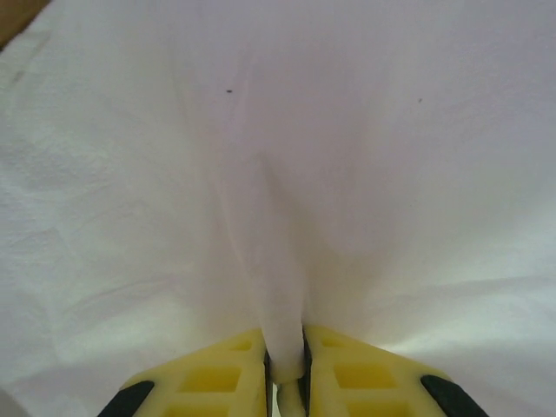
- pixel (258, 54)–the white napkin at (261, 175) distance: 3 cm
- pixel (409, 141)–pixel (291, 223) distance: 4 cm
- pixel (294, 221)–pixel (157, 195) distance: 4 cm
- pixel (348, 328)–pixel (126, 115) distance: 8 cm
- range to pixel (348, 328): 10 cm
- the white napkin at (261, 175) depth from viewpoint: 9 cm
